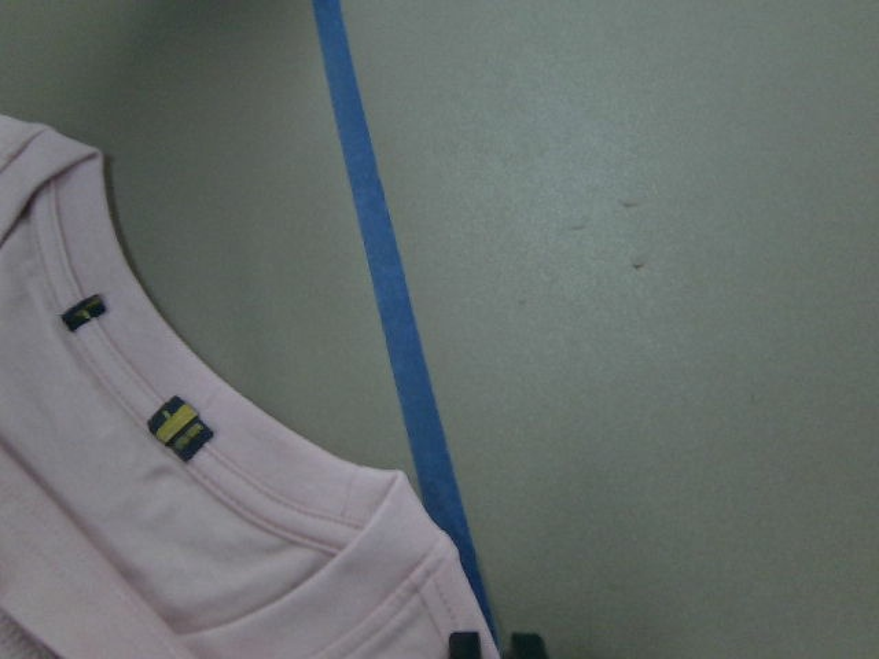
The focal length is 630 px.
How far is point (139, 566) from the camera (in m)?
0.169
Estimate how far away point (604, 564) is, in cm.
16.3
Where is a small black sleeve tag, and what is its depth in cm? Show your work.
Location: (87, 309)
Edges: (65, 323), (102, 300)
Apparent span = sqrt((102 - 65)^2 + (323 - 300)^2) = 44 px
True span: about 1.3 cm
Depth = focal length * true span / apparent span = 630 * 1.3 / 44 = 18.6 cm
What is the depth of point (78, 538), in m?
0.170
